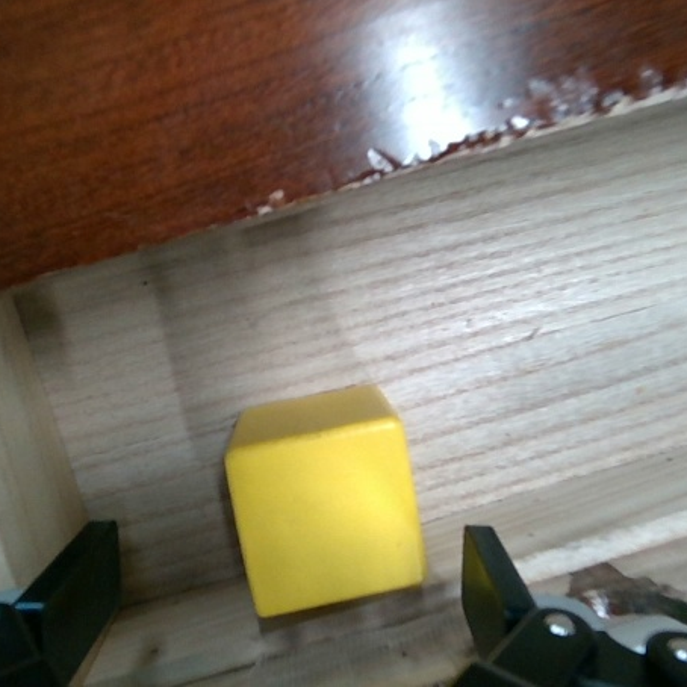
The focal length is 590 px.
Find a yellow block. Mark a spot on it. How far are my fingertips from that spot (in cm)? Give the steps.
Where the fingertips would meet: pixel (296, 539), depth ≈ 16.4 cm
Yellow block: pixel (320, 468), depth ≈ 16.4 cm
Ahead = object depth - fingertip depth = 16.4 - 16.4 = 0.0 cm
Right of the fingertips ≈ 0.7 cm
Down from the fingertips ≈ -2.0 cm
Total distance = sqrt(ahead^2 + right^2 + down^2) = sqrt(0.0^2 + 0.7^2 + (-2.0)^2) = 2.1 cm
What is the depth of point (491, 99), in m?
0.12
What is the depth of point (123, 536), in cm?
20.7
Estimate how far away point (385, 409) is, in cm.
17.4
